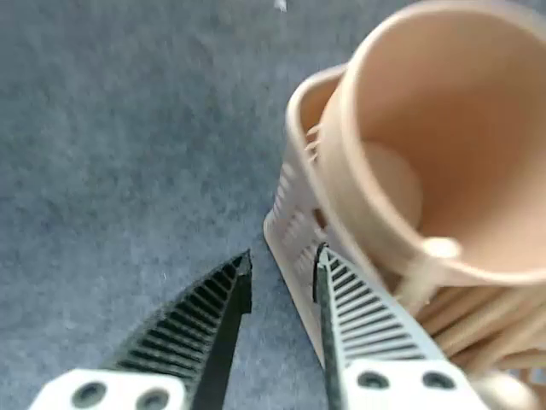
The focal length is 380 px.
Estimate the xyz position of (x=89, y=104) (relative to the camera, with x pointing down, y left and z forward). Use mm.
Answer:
(-78, 143, 302)

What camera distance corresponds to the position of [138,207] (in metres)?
0.28

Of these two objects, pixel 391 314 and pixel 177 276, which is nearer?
pixel 391 314

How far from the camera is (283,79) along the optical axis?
1.016ft

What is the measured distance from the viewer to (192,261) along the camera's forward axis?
26.9 centimetres

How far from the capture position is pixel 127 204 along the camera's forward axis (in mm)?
280

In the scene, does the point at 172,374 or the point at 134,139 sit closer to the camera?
the point at 172,374

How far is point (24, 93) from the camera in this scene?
303 millimetres

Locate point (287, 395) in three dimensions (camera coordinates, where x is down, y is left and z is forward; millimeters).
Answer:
(122, -10, 247)

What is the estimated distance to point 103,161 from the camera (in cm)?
28.9

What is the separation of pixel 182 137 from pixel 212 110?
32mm

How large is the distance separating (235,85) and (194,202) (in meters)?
0.10

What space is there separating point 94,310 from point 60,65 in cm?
19.6

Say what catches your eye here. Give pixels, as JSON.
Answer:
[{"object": "top cup", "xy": [444, 145]}]

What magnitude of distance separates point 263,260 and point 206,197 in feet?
0.20

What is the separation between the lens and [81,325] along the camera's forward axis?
25.7 cm

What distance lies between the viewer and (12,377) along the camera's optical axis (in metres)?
0.25

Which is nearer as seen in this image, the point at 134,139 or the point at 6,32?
the point at 134,139
